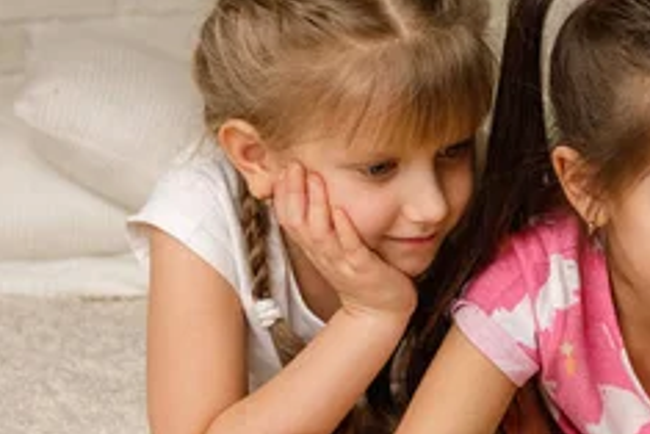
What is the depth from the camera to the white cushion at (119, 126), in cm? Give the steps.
Edges: (45, 52), (172, 163)
Physical size across the line of sight ≈ 20.4 cm
Size in the image = sqrt((172 - 45)^2 + (163 - 52)^2) = 169 px
Focal length ≈ 3350 px
Distance from the camera = focal length * physical size / size in the image = 3350 * 20.4 / 169 = 404.4 cm
